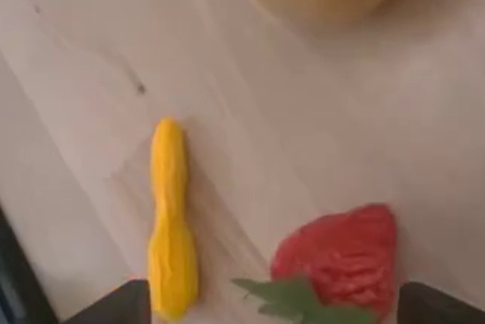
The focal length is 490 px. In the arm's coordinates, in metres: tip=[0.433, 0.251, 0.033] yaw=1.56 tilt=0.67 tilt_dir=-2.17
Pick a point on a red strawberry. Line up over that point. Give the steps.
Red strawberry: pixel (339, 268)
Where the gripper would land: (320, 287)
Offset right in the picture ≈ 0.005 m
Offset up in the picture ≈ 0.005 m
Picture right, in the arm's axes = (cos(yaw), sin(yaw)) = (cos(1.56), sin(1.56)) = (0.011, 1.000)
Picture up, in the arm's axes = (-sin(yaw), cos(yaw)) = (-1.000, 0.011)
Move = offset right × picture right + offset up × picture up = 0.005 × (0.011, 1.000) + 0.005 × (-1.000, 0.011) = (-0.005, 0.005) m
Goal = tip + move = (0.433, 0.251) + (-0.005, 0.005) = (0.428, 0.256) m
Distance to move = √((-0.005)² + 0.005²) = 0.007 m
Lined up before moving (within 0.02 m)? 0.007 < 0.02, so yes
